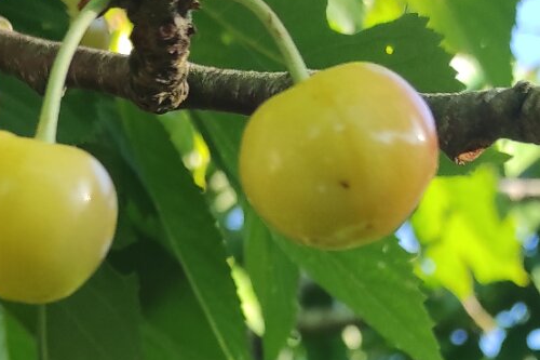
Is the sunlit leaf @ (468, 235) set back farther from the camera than the branch knot? yes
Please verify whether the lens is less than 200 mm from the spot at (515, 131). yes
What's the camera's distance to the spot at (528, 94), in millimeters? around 130 mm
Find the depth of the spot at (328, 158). (Unit: millimeters) around 129 mm
Please tell me the depth of the spot at (296, 168) as seen from the camera. (Unit: millimeters) around 130 mm
Between the sunlit leaf @ (468, 235) and the branch knot @ (151, 20), how far is it, in millimeters? around 212 mm
